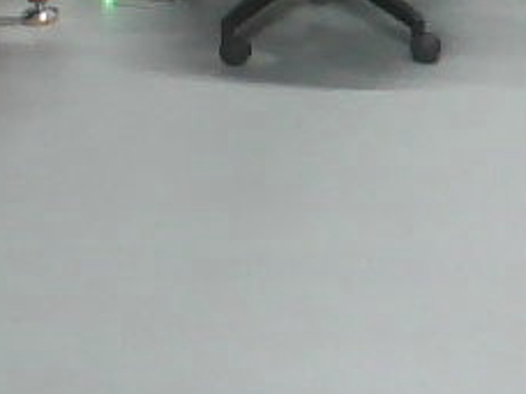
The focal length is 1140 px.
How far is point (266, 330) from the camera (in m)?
1.499
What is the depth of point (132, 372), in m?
1.443
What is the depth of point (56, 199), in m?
1.781
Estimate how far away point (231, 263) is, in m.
1.665
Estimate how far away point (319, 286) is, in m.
1.602
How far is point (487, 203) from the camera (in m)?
1.766
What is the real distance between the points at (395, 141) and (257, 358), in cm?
63.6
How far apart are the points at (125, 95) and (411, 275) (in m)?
0.737
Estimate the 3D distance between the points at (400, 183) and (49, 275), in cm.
59.2
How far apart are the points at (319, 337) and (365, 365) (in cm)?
7.8
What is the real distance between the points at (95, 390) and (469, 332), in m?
0.490
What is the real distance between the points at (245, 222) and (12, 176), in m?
0.411
